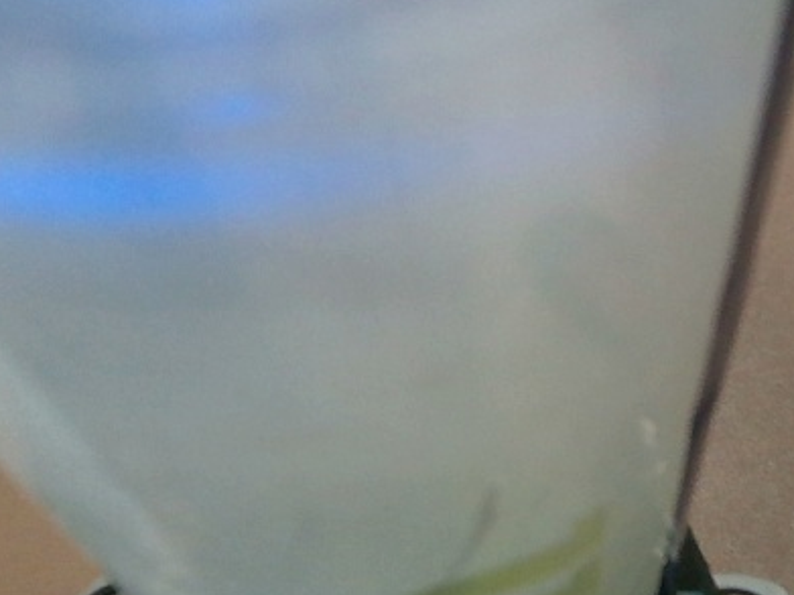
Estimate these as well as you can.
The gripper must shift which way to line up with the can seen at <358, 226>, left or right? left
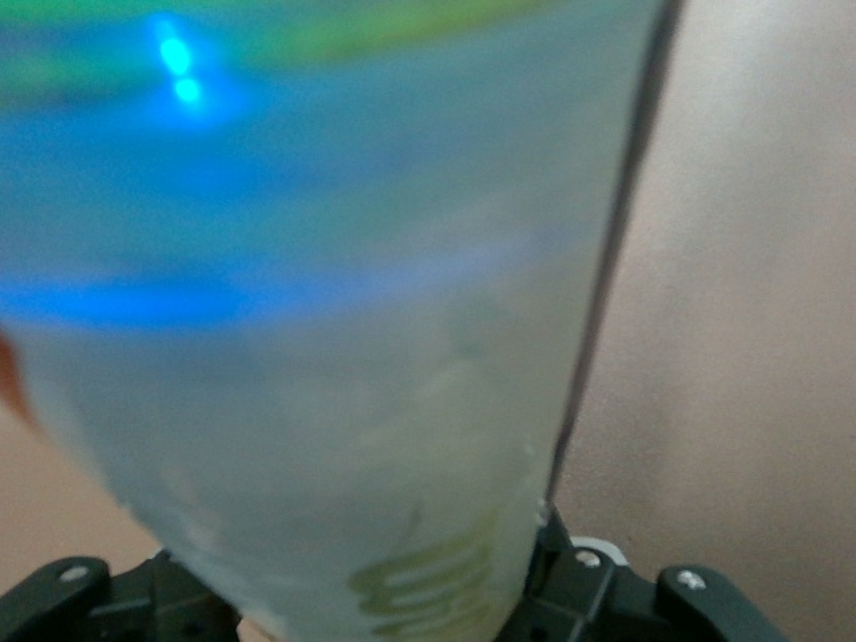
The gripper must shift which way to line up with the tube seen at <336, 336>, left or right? left
